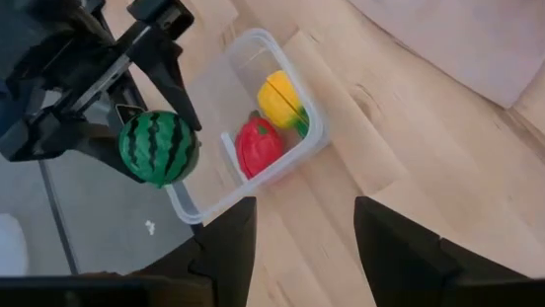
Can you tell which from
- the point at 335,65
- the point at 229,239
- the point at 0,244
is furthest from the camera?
the point at 0,244

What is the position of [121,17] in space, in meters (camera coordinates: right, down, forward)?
(-0.241, -0.219, 0.518)

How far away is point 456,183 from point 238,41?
0.744 feet

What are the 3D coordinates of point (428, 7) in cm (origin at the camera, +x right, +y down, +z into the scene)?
(14.0, -13.1, 28.3)

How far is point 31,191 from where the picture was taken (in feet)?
7.400

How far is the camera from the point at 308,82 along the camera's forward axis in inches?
13.62

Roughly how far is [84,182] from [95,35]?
77.78 inches

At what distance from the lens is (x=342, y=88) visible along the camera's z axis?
32.5cm

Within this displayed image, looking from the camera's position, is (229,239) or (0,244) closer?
(229,239)

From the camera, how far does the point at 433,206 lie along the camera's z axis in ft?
0.906

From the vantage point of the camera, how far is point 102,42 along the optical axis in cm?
24.8

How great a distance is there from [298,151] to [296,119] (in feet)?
0.215

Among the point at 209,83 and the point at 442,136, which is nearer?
the point at 442,136

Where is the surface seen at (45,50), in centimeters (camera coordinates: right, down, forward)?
(-15.1, -6.9, 21.6)

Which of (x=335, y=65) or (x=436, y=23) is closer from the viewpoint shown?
(x=436, y=23)

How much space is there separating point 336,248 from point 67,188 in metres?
2.179

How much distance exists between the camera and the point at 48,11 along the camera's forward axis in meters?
0.201

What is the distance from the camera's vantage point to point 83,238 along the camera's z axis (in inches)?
75.39

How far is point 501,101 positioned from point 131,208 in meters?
1.753

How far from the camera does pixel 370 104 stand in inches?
12.18

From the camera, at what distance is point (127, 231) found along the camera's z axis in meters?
1.715

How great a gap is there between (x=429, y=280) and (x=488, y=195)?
9.54 inches

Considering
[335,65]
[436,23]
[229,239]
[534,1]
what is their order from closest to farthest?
1. [229,239]
2. [534,1]
3. [436,23]
4. [335,65]
